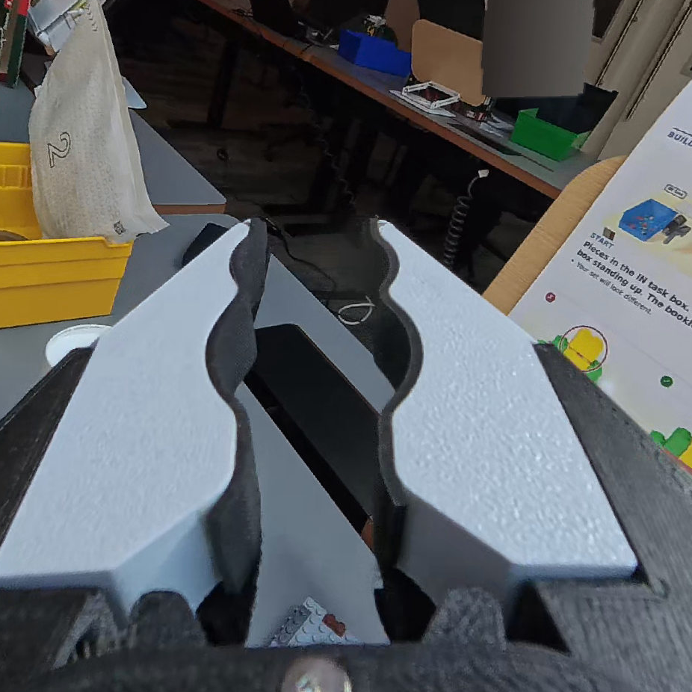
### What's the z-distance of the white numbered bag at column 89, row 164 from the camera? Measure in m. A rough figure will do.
0.55 meters

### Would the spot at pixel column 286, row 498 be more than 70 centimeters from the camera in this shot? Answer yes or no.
no

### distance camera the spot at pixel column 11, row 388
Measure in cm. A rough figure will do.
51 centimeters

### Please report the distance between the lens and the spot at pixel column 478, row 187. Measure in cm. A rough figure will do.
185 centimeters

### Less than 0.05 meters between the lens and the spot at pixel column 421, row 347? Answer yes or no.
no

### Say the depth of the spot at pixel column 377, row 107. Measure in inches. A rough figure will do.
88 inches

